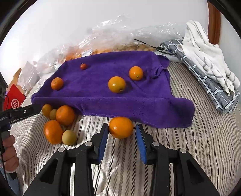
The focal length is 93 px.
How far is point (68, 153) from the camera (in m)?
0.07
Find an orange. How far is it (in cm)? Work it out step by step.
Position in the image: (120, 127)
Endpoints: (109, 127), (133, 127)
Apparent span = 133 - 109 = 24 px
Actual span: about 3.0 cm
Distance = focal length * actual span / apparent span = 93 * 3.0 / 24 = 11.6 cm
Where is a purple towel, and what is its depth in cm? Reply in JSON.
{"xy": [105, 92], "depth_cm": 19.0}
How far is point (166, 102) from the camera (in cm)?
11.6
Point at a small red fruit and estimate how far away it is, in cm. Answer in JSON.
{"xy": [83, 66], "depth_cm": 27.0}
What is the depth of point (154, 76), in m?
0.18
